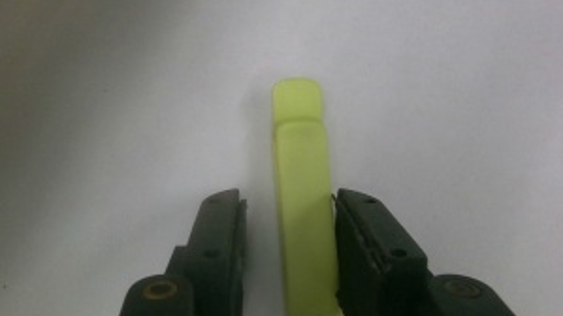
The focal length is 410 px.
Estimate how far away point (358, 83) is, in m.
0.119
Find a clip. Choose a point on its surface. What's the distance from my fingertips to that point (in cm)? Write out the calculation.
Where the fingertips would meet: pixel (283, 226), depth ≈ 11.4 cm
Clip: pixel (305, 219), depth ≈ 9.0 cm
Ahead = object depth − fingertip depth = 9.0 − 11.4 = -2.4 cm
Right of the fingertips ≈ 0.3 cm
Down from the fingertips ≈ -0.3 cm
Straight-line distance = √(ahead² + right² + down²) = √((-2.4)² + 0.3² + (-0.3)²) = 2.4 cm
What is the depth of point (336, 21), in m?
0.122
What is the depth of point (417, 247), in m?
0.072
